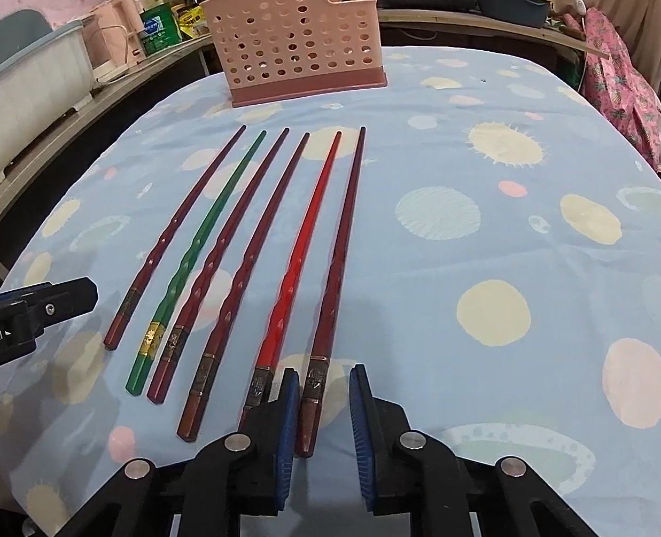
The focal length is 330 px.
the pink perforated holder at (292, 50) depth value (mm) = 300
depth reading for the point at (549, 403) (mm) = 103
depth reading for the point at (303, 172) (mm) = 227
